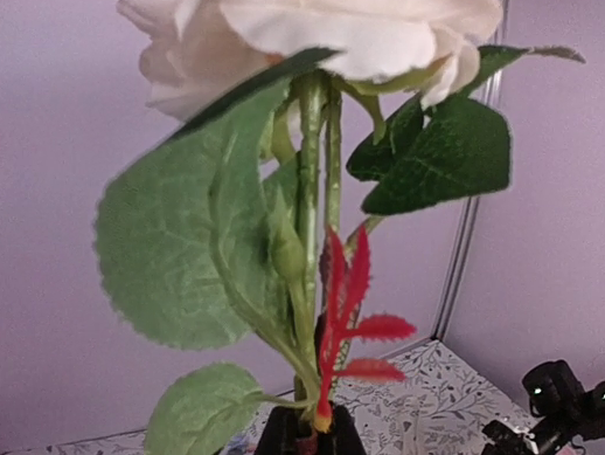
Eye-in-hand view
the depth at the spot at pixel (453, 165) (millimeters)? 78 mm
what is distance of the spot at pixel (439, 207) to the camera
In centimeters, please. 88.4 cm
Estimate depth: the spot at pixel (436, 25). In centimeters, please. 7.1 cm
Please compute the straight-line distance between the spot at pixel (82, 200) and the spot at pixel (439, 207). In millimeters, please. 734 mm
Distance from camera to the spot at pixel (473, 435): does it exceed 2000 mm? No
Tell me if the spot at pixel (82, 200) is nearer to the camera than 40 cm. No
